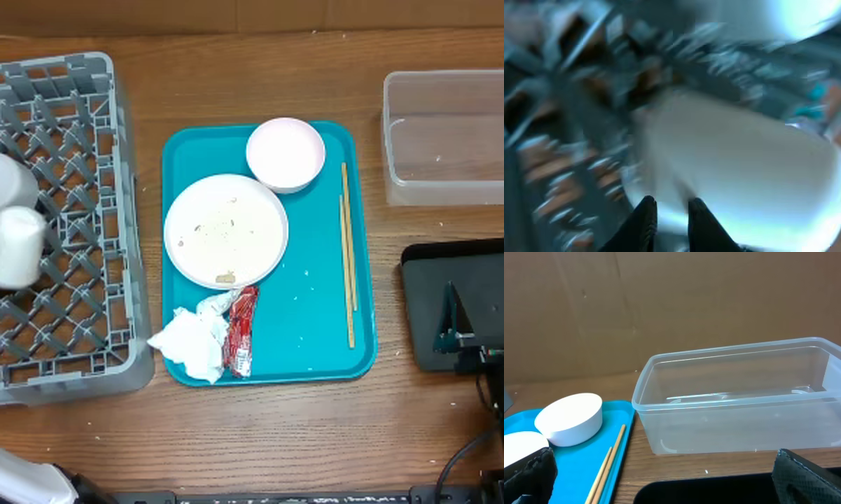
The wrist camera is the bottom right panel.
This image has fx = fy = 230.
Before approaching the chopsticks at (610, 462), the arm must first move 0.080 m left and 0.186 m down.
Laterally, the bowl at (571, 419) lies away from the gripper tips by 0.160 m left.
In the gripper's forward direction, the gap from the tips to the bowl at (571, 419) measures 0.251 m.
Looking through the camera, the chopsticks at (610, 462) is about 0.338 m away.
